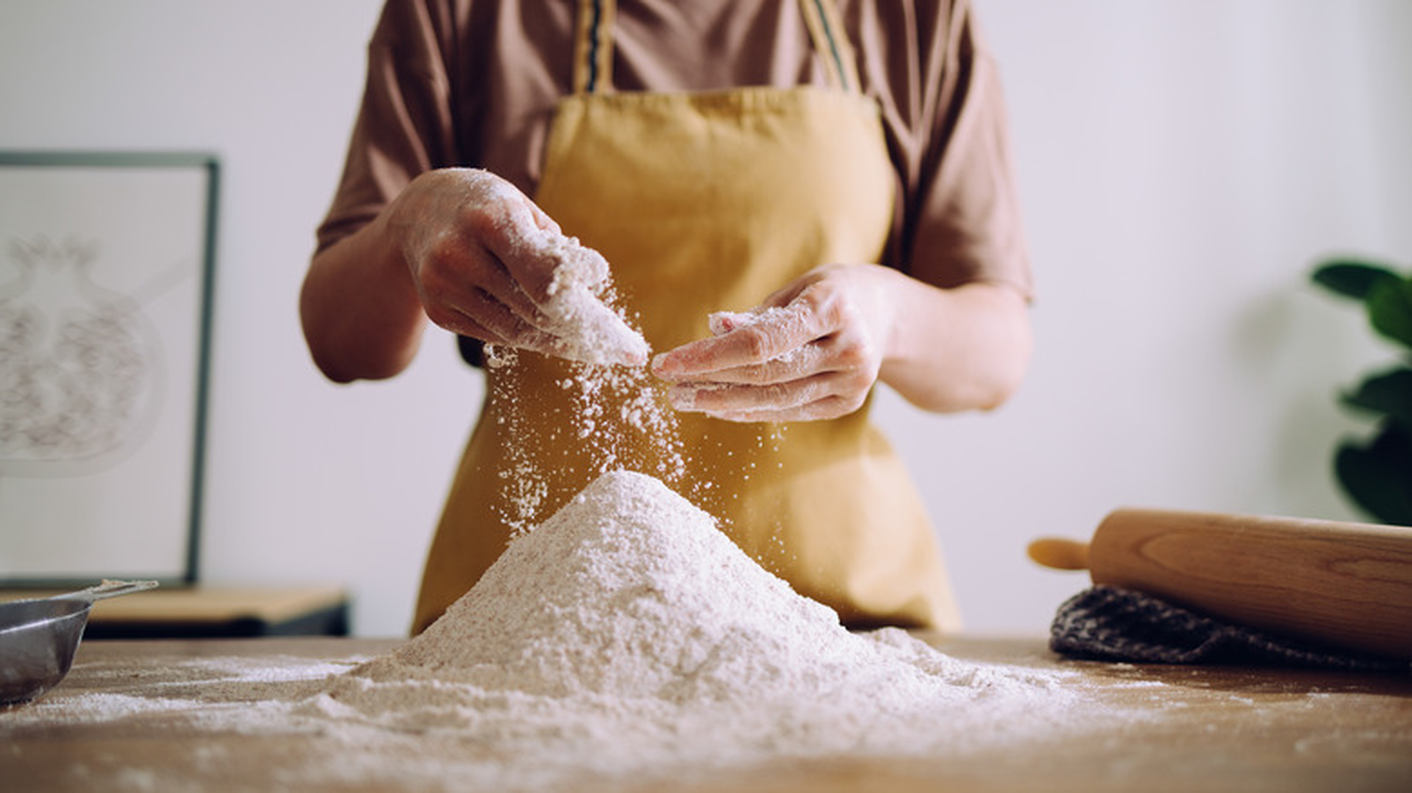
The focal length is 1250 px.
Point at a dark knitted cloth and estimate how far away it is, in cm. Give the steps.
Position in the image: (1184, 638)
Endpoints: (1054, 620), (1409, 667)
Size in pixels = sqrt((1409 - 1054)^2 + (667 - 620)^2) = 358 px
Real size ≈ 21.0 cm
Distance from the camera = focal length * real size / size in pixels = 1250 * 21.0 / 358 = 73.3 cm
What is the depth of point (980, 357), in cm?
83.1
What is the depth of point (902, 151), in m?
0.888
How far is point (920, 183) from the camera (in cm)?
91.2
